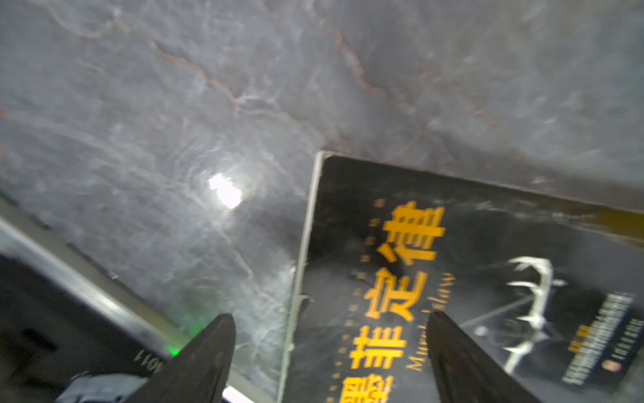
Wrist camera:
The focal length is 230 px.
The real-world distance between the point at (482, 230) and the point at (135, 247) is approximately 168 mm.
The distance separating the point at (415, 27) and the point at (541, 211) is roughly 102 mm.
The z-distance from the camera to the point at (98, 119) is 96 mm.
The point at (237, 160) is at a depth of 105 mm.
The segment joining the point at (98, 119) and the point at (186, 209) has a length of 48 mm.
The photo places the point at (541, 211) at a depth of 111 mm.
The scene depth at the point at (135, 247) is 110 mm.
